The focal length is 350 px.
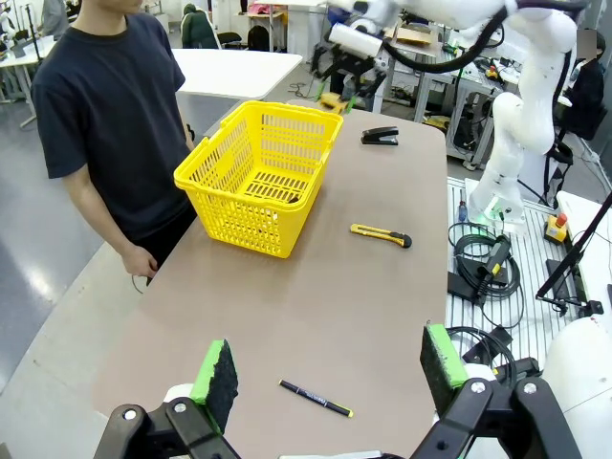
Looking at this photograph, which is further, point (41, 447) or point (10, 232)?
point (10, 232)

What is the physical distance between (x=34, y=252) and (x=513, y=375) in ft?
8.477

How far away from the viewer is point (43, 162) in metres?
2.524

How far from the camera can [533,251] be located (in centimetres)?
96.3

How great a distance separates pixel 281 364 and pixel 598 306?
0.896m

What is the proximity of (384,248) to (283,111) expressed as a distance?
15.85 inches

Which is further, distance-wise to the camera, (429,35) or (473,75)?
(429,35)

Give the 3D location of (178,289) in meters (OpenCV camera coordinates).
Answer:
(-0.254, 0.115, 0.665)

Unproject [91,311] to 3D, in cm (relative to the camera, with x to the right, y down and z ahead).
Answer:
(-113.1, 42.0, 157.3)

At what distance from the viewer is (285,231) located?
25.43 inches

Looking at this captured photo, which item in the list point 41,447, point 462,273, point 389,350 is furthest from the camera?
point 41,447

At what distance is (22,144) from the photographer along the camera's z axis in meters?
2.748

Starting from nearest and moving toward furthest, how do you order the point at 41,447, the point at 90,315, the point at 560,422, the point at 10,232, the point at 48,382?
1. the point at 560,422
2. the point at 41,447
3. the point at 48,382
4. the point at 90,315
5. the point at 10,232

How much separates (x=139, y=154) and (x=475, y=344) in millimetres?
925

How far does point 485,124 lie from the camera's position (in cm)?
237.2

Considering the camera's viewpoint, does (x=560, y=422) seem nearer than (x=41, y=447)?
Yes

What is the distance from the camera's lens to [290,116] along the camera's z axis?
31.60 inches

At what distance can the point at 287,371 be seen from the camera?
564mm

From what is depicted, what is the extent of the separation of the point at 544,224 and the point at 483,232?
29.3 centimetres

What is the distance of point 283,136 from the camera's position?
851mm

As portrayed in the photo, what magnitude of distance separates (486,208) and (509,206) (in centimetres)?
8.1

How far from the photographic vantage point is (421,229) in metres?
0.806

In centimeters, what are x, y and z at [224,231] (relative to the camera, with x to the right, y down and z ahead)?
(-16.5, -0.1, 70.4)
